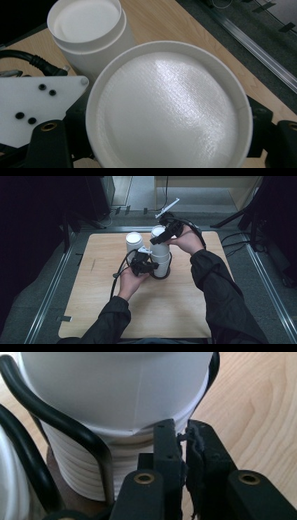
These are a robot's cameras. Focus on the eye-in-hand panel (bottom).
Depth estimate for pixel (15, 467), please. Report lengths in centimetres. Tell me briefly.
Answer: Roughly 7.5 centimetres.
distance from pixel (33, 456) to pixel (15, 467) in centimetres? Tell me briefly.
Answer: The distance is about 1.0 centimetres.
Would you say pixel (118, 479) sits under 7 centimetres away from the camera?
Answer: No.
